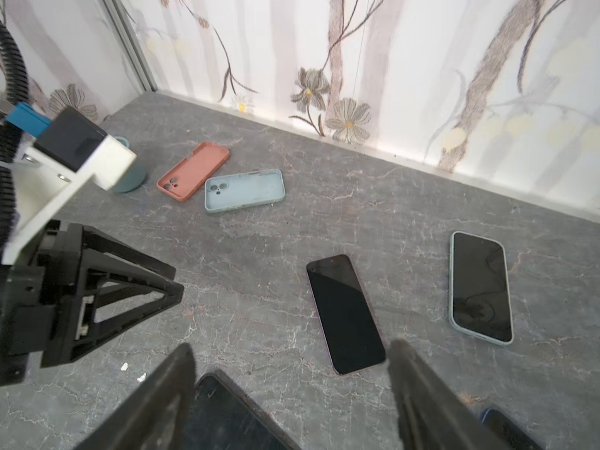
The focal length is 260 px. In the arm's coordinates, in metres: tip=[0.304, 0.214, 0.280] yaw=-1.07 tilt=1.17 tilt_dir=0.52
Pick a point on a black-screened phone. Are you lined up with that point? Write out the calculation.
Black-screened phone: at (348, 325)
Spot straight below the gripper: (301, 417)
Offset right in the image ~ 0.067 m
Offset up in the image ~ 0.091 m
Image right, in the arm's axes = (cos(yaw), sin(yaw)) = (cos(-1.07), sin(-1.07)) = (0.480, -0.877)
Image up, in the arm's axes = (-sin(yaw), cos(yaw)) = (0.877, 0.480)
Move = offset right * image right + offset up * image up = 0.067 * (0.480, -0.877) + 0.091 * (0.877, 0.480) = (0.112, -0.015) m
Target = tip + move = (0.304, 0.214) + (0.112, -0.015) = (0.416, 0.199) m
Distance to move = sqrt(0.112**2 + (-0.015)**2) = 0.113 m
Lined up (within 0.02 m)? 0.113 >= 0.02, so no
